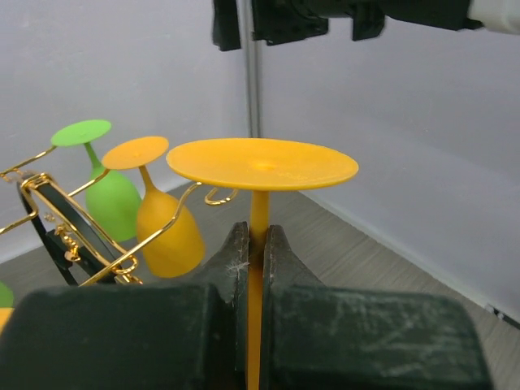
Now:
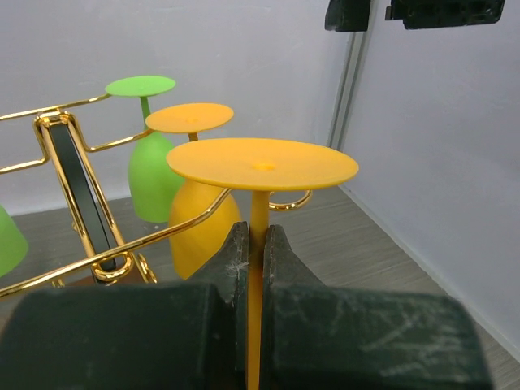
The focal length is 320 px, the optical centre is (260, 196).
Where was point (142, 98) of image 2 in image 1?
[86, 145]
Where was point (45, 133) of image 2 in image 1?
[35, 193]
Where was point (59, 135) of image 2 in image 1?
[48, 191]
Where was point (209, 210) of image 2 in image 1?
[173, 217]
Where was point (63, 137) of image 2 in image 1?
[51, 192]
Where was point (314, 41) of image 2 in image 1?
[216, 54]
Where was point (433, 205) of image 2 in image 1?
hidden
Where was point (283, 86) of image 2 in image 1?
[198, 97]
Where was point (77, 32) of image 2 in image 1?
out of view
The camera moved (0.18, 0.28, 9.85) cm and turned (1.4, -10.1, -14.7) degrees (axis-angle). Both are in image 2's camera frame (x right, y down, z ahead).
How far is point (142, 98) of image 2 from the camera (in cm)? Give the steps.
Match in image 1: (86, 145)
Lens distortion: small
Without the rotation = (86, 145) rotated by (-1.4, 10.1, 14.7) degrees = (169, 124)
Disparity in x = 169 - 142 = 27 px
Pixels from centre = 169 - 260 = -91 px
Depth = (focal length * move right - pixels from centre * move ahead) / disparity = (320 * 0.18 - (-91) * 9.85) / 27 = (57.6 - (-896.35)) / 27 = 953.95 / 27 = 35.3 cm
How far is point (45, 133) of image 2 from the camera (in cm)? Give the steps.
Match in image 1: (35, 193)
Lens distortion: small
Without the rotation = (35, 193) rotated by (-1.4, 10.1, 14.7) degrees = (117, 156)
Disparity in x = 117 - 45 = 72 px
Pixels from centre = 117 - 260 = -143 px
Depth = (focal length * move right - pixels from centre * move ahead) / disparity = (320 * 0.18 - (-143) * 9.85) / 72 = (57.6 - (-1408.55)) / 72 = 1466.15 / 72 = 20.4 cm
